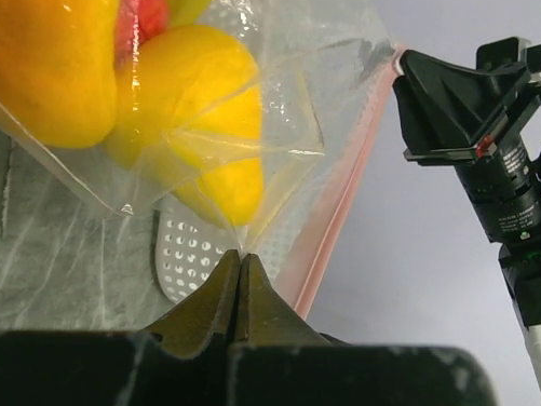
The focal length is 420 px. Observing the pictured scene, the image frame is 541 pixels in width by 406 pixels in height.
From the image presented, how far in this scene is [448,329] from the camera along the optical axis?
75.1cm

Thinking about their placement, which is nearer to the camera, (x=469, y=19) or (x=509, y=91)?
(x=509, y=91)

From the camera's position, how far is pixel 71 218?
252 millimetres

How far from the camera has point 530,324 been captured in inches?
15.24

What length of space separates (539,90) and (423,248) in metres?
0.469

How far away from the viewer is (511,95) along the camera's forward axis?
13.06 inches

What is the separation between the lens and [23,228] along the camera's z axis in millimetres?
217

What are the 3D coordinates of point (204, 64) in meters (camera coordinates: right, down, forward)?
(-0.027, -0.057, 0.175)

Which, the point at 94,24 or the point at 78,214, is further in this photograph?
the point at 78,214

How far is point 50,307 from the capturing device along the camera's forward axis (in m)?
0.238

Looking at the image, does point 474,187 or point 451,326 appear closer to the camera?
point 474,187

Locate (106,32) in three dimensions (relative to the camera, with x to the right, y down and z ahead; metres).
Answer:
(-0.055, -0.057, 0.140)

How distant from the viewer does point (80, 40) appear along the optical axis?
133 millimetres

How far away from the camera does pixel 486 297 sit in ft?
2.413

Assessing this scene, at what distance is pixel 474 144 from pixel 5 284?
31.2 centimetres

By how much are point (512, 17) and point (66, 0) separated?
0.835 meters

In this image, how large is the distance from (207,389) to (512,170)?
357 mm

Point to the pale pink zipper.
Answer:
(340, 203)
